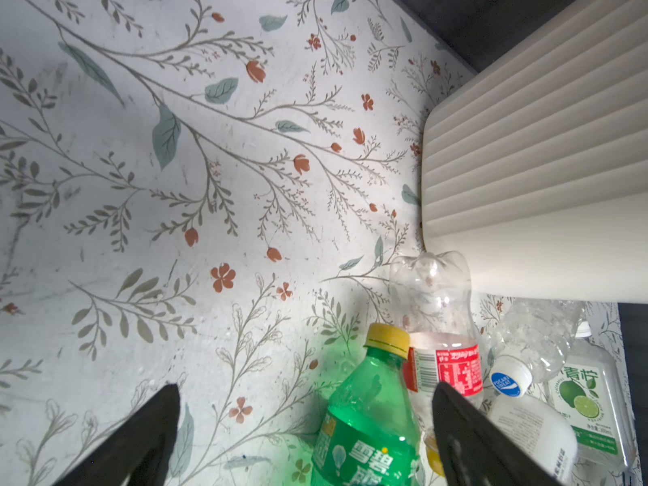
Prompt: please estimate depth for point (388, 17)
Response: 313 mm.

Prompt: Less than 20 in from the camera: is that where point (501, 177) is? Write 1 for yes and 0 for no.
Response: 1

